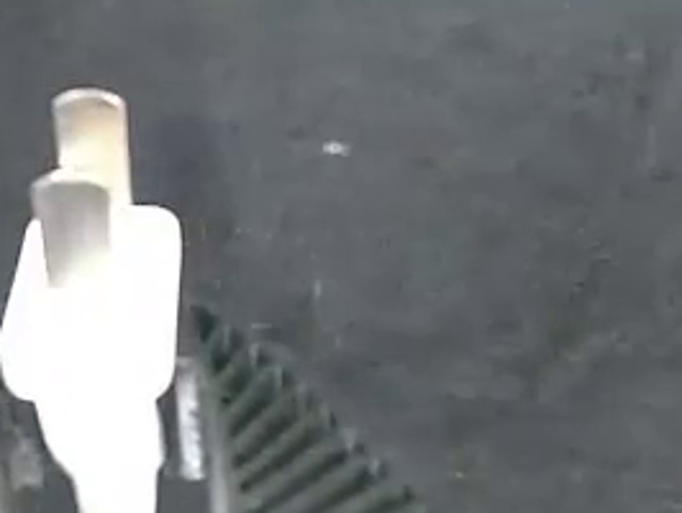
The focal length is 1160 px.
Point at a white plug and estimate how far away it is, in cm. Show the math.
Location: (88, 332)
Opposite edges: (0, 328), (175, 349)
Span in the image = √((175 - 0)² + (349 - 328)²) = 176 px
Actual span ≈ 1.8 cm
Depth = focal length · actual span / span in the image = 1160 · 1.8 / 176 = 11.9 cm
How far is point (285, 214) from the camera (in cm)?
13.7
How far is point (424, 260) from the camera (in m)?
0.14
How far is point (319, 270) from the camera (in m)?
0.14
